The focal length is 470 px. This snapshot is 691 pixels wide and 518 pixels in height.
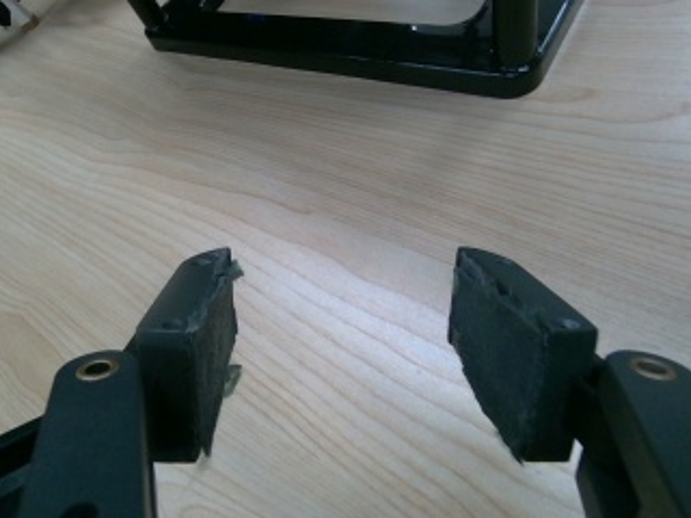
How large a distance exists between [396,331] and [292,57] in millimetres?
172

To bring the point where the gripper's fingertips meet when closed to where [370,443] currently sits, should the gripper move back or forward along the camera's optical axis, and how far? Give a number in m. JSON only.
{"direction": "forward", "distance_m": 0.049}

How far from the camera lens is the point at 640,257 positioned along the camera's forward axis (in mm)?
166

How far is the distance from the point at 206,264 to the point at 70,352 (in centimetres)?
17.4

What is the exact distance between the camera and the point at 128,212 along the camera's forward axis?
0.255 m

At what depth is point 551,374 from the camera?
0.241 ft

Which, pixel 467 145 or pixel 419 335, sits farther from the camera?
pixel 467 145

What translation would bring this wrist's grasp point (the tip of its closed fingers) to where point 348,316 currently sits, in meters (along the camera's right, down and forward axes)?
(0.002, 0.016, 0.074)

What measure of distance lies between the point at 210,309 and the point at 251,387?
115 mm

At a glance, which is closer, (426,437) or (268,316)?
(426,437)

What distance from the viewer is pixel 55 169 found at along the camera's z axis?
298 millimetres

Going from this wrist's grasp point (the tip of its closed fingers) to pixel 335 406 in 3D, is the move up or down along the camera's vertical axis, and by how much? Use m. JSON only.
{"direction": "down", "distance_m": 0.047}

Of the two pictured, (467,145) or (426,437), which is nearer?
(426,437)

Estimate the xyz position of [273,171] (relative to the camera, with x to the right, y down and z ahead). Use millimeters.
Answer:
(-37, -44, 236)

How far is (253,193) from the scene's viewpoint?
23.3 cm

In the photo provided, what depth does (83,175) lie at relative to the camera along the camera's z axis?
285mm

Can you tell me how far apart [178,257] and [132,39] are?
0.220 metres

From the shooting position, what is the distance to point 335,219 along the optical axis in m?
0.210

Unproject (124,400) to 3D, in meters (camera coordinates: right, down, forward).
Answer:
(-0.029, 0.019, 0.060)

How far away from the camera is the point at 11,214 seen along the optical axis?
28.9cm

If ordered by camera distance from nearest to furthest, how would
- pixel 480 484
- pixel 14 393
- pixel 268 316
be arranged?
pixel 480 484, pixel 268 316, pixel 14 393

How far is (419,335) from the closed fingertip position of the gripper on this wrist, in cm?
7.1

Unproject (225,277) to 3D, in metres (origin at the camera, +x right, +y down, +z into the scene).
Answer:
(-0.023, 0.004, 0.090)

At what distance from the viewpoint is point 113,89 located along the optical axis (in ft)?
1.057

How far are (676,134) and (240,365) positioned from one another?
0.188m

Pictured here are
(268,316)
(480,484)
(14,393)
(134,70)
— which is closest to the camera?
(480,484)
